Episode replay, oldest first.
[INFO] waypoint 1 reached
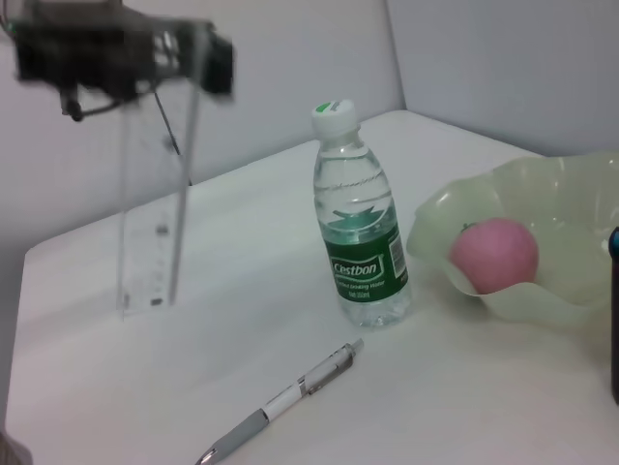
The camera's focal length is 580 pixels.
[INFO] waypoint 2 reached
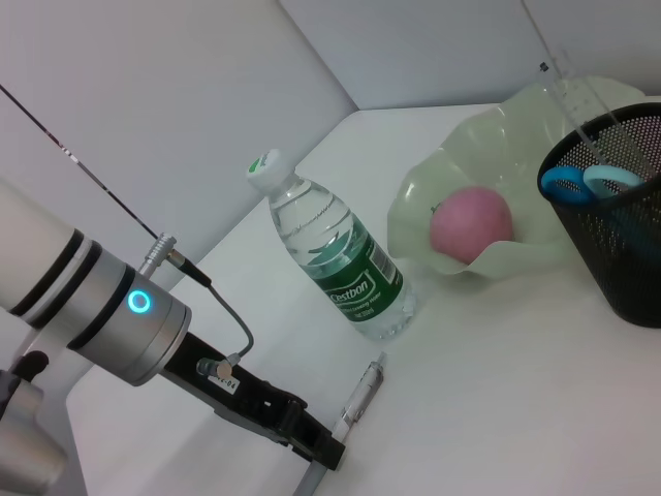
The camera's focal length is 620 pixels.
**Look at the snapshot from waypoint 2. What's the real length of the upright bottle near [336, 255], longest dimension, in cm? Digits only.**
18.0

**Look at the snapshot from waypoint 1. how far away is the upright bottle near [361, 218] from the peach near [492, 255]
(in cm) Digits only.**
10.2

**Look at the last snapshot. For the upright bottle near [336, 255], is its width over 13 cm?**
No.

